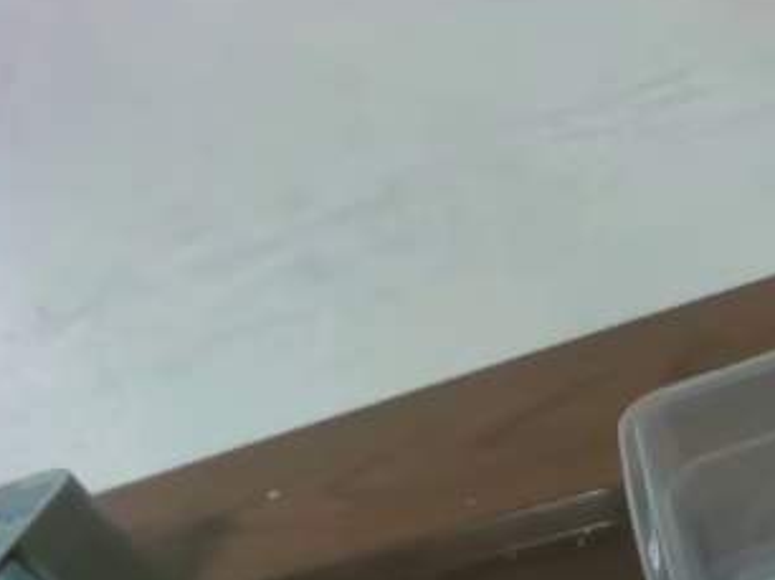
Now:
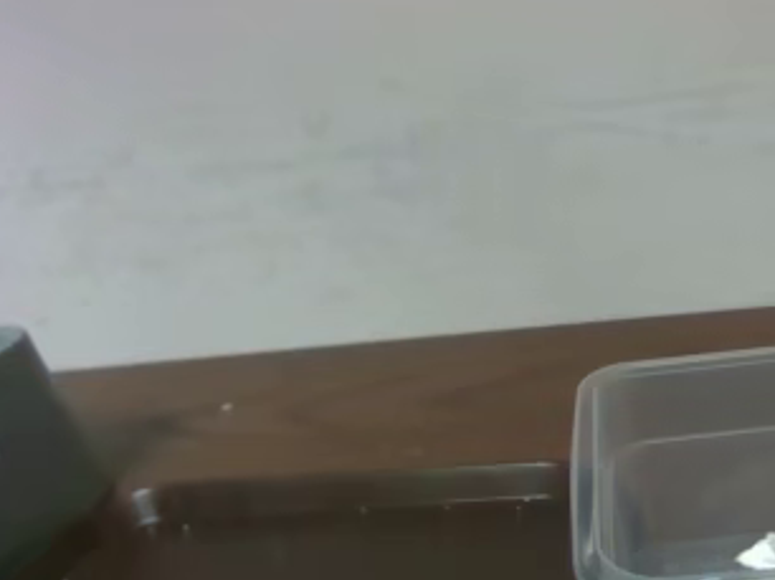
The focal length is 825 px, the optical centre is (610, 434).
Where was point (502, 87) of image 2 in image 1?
[469, 120]
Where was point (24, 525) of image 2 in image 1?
out of view
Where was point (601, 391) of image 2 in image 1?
[642, 424]
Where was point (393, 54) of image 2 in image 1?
[355, 113]
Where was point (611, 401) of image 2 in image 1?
[654, 432]
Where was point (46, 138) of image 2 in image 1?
[43, 273]
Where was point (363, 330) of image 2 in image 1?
[386, 387]
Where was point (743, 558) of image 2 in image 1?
out of view
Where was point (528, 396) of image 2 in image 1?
[563, 421]
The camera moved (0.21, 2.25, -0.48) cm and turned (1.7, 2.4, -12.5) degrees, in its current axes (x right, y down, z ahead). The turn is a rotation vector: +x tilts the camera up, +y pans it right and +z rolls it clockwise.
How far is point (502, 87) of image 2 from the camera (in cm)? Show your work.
Same point in image 1: (469, 120)
Lens distortion: small
Without the rotation = (469, 120) rotated by (-1.7, -2.4, 12.5) degrees = (504, 119)
Shift in y = 119 - 87 = 32 px
Pixels from centre = 119 - 434 = -315 px
Depth = (focal length · move down - pixels from centre · move ahead) / shift = (825 · 2.25 - (-315) · (-0.48)) / 32 = (1856.25 - 151.2) / 32 = 1705.05 / 32 = 53.3 cm
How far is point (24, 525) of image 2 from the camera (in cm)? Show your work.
Same point in image 1: out of view, so can't triangulate
Depth ≈ 41.7 cm
